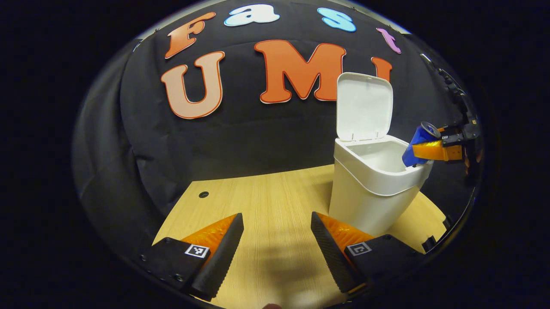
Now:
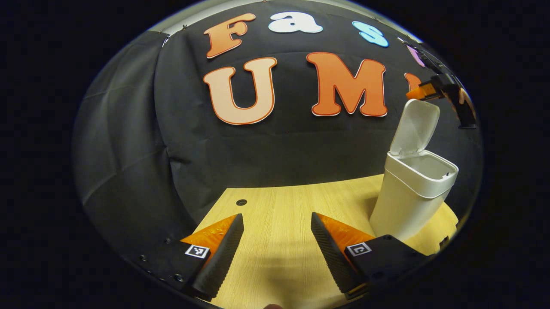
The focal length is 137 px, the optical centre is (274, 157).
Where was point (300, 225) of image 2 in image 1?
[256, 215]
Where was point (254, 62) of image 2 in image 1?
[204, 57]
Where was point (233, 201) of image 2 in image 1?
[196, 194]
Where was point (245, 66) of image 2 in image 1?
[196, 62]
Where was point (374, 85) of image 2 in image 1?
[331, 69]
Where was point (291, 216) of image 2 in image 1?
[247, 206]
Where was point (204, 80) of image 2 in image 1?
[161, 79]
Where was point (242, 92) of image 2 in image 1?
[194, 87]
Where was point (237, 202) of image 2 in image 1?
[200, 195]
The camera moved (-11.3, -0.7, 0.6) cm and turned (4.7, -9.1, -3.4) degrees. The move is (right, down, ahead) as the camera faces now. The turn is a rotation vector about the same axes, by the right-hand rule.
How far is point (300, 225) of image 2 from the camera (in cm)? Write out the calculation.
In image 1: (256, 215)
Lens distortion: too large to triangulate
Estimated depth ≈ 46.9 cm
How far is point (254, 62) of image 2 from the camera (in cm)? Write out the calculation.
In image 1: (204, 57)
Lens distortion: too large to triangulate
Estimated depth ≈ 43.7 cm
